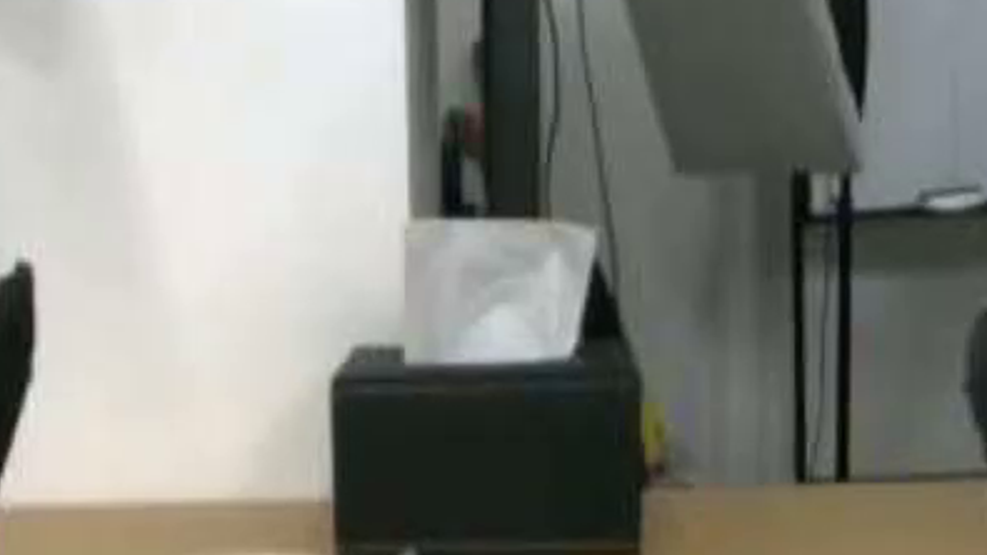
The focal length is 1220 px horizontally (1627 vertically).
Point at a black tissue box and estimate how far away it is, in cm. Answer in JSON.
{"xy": [458, 463], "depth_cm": 78.1}
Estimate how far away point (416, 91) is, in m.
0.93
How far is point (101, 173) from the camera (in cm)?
93.4
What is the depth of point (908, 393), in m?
2.88
